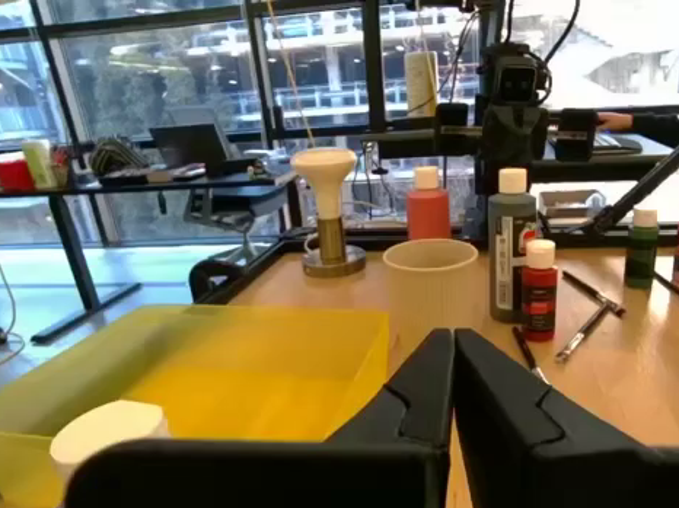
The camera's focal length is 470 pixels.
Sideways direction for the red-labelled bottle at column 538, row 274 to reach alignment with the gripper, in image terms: left.
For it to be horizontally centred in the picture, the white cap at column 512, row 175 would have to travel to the left.
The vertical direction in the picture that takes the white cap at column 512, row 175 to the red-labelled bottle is down.
